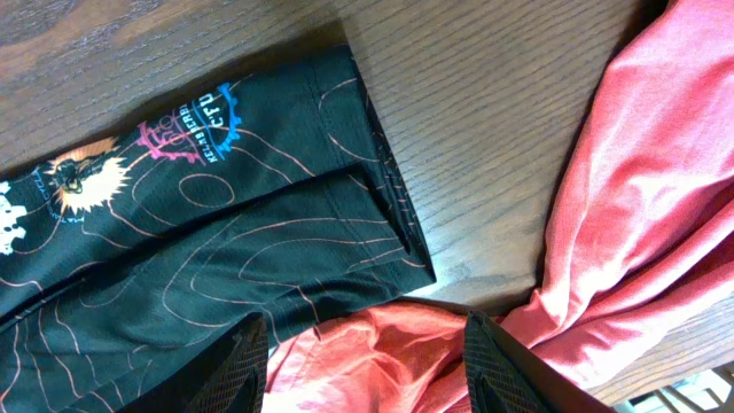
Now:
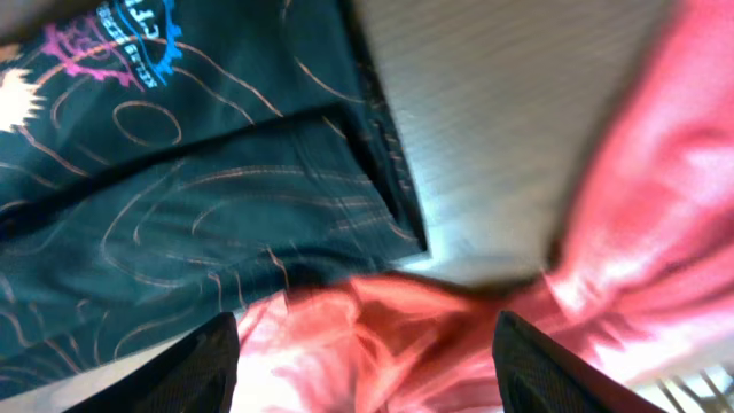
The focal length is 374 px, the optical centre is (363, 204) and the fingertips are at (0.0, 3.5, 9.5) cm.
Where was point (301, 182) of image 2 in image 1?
[332, 226]
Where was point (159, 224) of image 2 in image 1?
[213, 271]
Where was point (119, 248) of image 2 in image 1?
[177, 296]
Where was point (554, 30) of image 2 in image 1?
[514, 95]
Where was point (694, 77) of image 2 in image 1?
[623, 121]
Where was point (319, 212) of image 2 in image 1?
[345, 250]
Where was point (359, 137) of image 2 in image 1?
[375, 187]
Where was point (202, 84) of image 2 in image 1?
[254, 157]
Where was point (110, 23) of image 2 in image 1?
[188, 119]
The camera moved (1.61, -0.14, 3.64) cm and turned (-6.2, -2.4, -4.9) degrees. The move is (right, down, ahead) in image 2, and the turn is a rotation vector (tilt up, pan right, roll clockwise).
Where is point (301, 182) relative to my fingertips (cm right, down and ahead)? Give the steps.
Match in image 1: (332, 226)
Lens distortion: small
Without the rotation = (332, 226) rotated by (6.2, 2.4, 4.9) degrees = (348, 183)
Shift in x = 348 - 301 = 47 px
Pixels from centre = 348 - 363 = -15 px
Depth = (focal length × move right - pixels from centre × move ahead) / shift = (374 × 1.61 - (-15) × 3.64) / 47 = (602.14 - (-54.6)) / 47 = 656.74 / 47 = 14.0 cm
Right of the camera = (x - centre x) × depth / focal length = (301 - 363) × 14.0 / 374 = -2.3 cm
Down from the camera = (y - centre y) × depth / focal length = (182 - 204) × 14.0 / 374 = -0.8 cm
From the fingertips = (right, down, depth) - fingertips = (-2.3, -0.8, 14.0) - (0.0, 3.5, 9.5) = (-2.3, -4.3, 4.5) cm
Between the fingers? no
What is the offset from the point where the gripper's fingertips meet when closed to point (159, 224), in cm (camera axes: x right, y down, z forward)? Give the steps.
Match in image 1: (213, 271)
Lens distortion: small
Without the rotation = (213, 271) rotated by (6.2, 2.4, 4.9) degrees = (229, 217)
Shift in x = 229 - 159 = 70 px
Pixels from centre = 229 - 363 = -134 px
Depth = (focal length × move right - pixels from centre × move ahead) / shift = (374 × 1.61 - (-134) × 3.64) / 70 = (602.14 - (-487.76)) / 70 = 1089.9 / 70 = 15.6 cm
Right of the camera = (x - centre x) × depth / focal length = (159 - 363) × 15.6 / 374 = -8.5 cm
Down from the camera = (y - centre y) × depth / focal length = (224 - 204) × 15.6 / 374 = 0.8 cm
From the fingertips = (right, down, depth) - fingertips = (-8.5, 0.8, 15.6) - (0.0, 3.5, 9.5) = (-8.5, -2.7, 6.1) cm
Between the fingers? no
